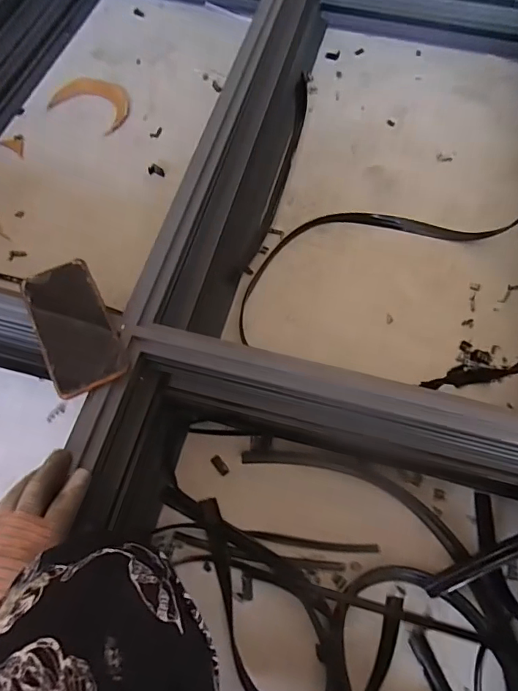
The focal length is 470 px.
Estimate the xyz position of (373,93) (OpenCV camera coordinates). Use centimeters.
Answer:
(25.8, -56.9, 105.2)

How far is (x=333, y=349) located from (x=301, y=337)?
5.5cm

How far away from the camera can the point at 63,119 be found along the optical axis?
993 mm

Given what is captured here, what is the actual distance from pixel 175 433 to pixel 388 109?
84.4 centimetres

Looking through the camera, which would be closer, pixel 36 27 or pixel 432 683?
pixel 432 683

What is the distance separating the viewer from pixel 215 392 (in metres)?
0.605

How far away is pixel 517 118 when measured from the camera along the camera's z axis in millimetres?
1026

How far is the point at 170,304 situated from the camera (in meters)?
0.579

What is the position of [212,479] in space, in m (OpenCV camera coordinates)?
(-0.067, 0.191, 0.668)

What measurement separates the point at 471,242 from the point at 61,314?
2.366ft

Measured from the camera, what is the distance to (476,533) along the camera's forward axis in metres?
0.637

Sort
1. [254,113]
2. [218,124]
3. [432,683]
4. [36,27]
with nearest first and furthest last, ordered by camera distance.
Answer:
[432,683] → [218,124] → [254,113] → [36,27]

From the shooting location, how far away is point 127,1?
1225 mm

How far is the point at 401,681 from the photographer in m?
0.556

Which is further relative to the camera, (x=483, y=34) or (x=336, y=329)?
(x=483, y=34)

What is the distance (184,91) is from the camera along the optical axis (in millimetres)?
1042

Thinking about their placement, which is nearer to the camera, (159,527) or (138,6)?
(159,527)

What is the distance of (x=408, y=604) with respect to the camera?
600mm

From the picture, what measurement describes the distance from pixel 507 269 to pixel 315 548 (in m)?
0.596

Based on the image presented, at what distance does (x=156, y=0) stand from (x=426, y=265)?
103.7 centimetres

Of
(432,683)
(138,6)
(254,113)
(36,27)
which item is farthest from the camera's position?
(138,6)

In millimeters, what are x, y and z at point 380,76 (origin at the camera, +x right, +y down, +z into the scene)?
(281, -621, 1076)

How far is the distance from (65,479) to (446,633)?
0.500 metres
